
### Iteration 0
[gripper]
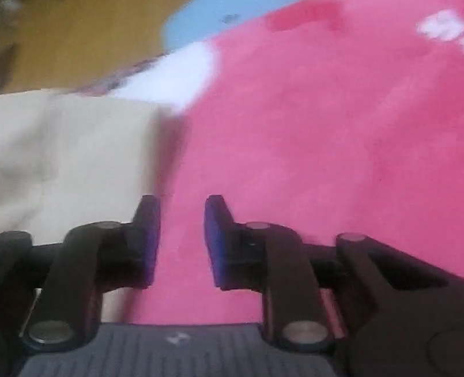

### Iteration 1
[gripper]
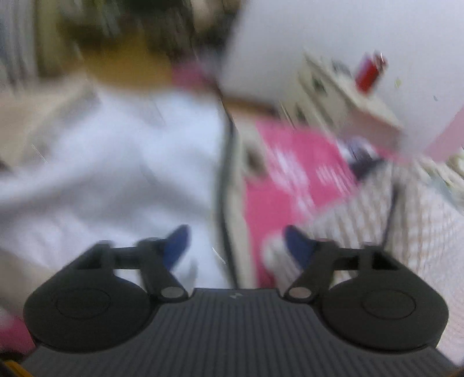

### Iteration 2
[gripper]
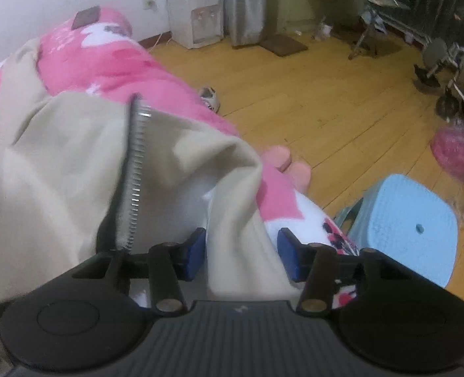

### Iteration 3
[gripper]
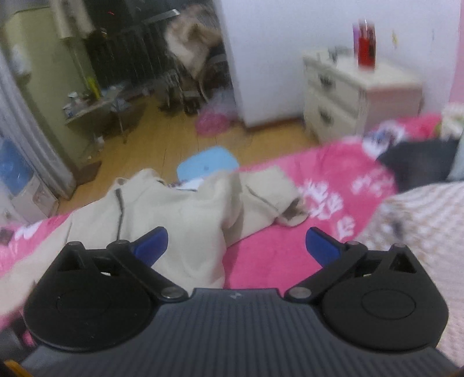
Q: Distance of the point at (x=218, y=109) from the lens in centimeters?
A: 152.7 cm
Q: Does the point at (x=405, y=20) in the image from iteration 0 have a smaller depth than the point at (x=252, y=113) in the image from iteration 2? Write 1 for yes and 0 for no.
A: 1
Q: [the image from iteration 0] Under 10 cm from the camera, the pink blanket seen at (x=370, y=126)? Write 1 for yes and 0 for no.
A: 0
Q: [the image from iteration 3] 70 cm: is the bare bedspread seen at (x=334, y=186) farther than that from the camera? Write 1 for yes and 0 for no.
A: 0
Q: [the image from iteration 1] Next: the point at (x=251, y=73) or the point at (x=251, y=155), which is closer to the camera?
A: the point at (x=251, y=155)
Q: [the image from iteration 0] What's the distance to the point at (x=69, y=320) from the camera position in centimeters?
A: 6.3 cm
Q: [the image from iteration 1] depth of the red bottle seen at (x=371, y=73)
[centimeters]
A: 64.4 cm
